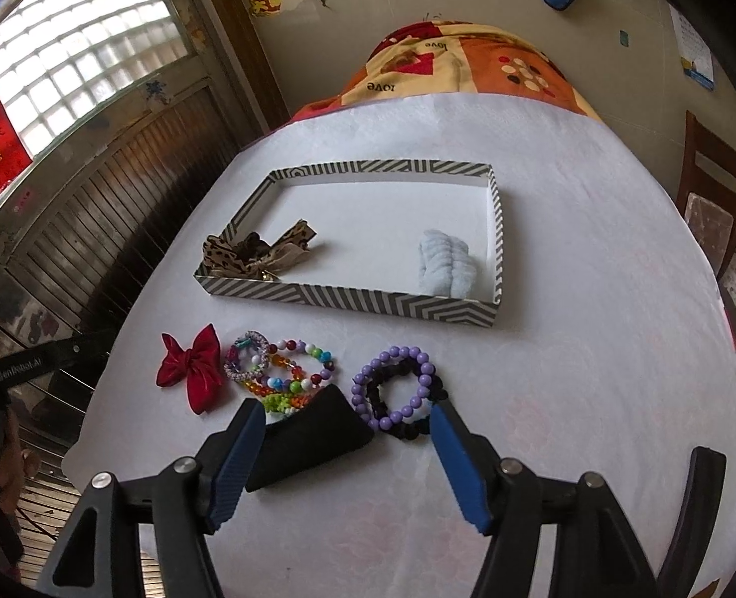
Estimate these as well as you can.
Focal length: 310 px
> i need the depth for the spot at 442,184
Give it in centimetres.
39.0 centimetres.
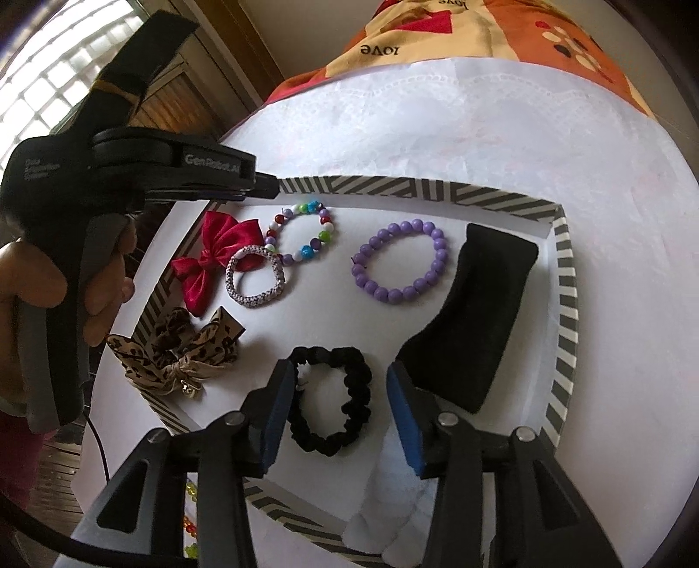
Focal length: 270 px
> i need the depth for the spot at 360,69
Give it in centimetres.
25.3 centimetres.
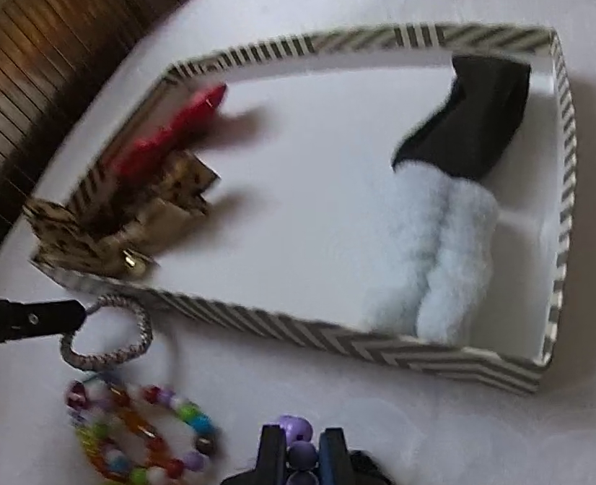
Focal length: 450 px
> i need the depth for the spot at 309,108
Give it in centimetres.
31.4 centimetres.
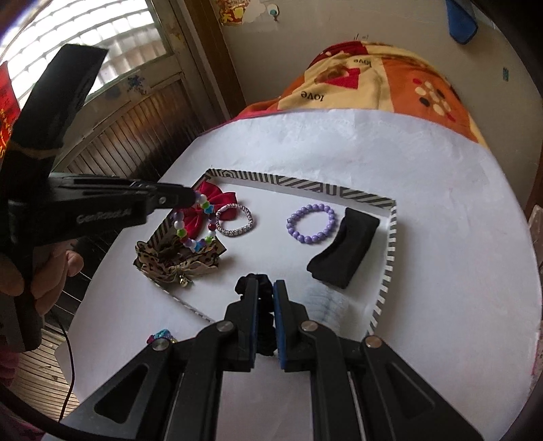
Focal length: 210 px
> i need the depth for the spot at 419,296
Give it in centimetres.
18.8 centimetres.
